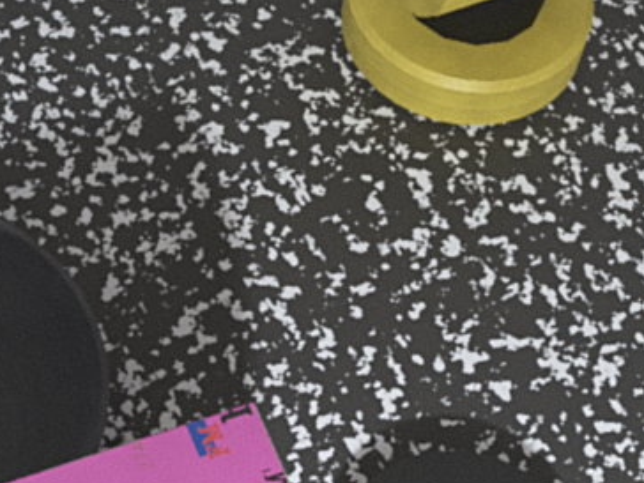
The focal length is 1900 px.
### Find the distance between the point at [490, 199] and the camera. (Unit: inches) Leave out the unit.
36.7

### The point at [92, 322] closer than the point at [374, 34]? Write 1 for yes and 0 for no.
1

### Is the point at [384, 475] further away from the camera than the point at [565, 36]? Write 1 for yes and 0 for no.
0

### Looking at this photo, what's the depth of the point at [195, 255], in inches? Leave out the unit.
35.4

### Find the depth of the point at [7, 432]. (Unit: inches) Leave out the unit.
32.8

